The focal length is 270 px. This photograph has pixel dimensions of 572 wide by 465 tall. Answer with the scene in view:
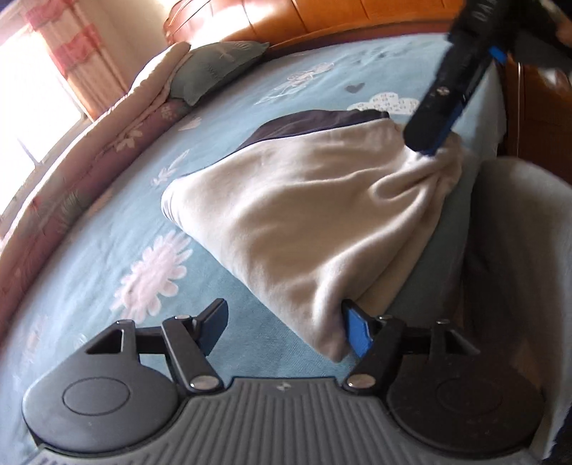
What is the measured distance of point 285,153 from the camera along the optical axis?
0.231 meters

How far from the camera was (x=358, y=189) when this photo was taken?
0.188m

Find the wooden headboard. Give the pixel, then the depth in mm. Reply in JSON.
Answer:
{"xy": [321, 18], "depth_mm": 686}

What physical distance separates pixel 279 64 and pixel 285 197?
2.889 feet

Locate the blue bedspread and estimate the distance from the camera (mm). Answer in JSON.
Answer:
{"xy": [107, 233], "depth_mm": 497}

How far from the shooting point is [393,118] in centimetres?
29.9

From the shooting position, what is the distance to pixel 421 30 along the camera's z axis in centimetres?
51.7

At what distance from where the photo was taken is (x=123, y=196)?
60.2cm

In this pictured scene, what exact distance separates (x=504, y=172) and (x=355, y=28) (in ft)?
2.443

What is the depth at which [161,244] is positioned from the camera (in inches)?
13.53

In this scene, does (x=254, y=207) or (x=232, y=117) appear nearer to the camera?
(x=254, y=207)

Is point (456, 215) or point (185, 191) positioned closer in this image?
point (456, 215)

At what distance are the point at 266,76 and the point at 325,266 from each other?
827mm

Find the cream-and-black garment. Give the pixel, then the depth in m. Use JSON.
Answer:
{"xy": [304, 214], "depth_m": 0.183}

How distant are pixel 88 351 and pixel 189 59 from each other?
3.841ft

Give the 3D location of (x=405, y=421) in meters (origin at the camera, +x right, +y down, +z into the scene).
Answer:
(0.027, 0.041, 0.045)

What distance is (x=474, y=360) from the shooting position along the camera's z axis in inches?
2.39

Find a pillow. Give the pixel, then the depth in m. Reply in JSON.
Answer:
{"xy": [214, 68], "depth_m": 0.840}

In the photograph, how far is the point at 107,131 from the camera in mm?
783

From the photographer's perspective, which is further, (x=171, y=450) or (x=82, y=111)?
(x=82, y=111)

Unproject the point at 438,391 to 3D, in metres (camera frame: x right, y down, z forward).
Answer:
(0.040, 0.039, 0.053)
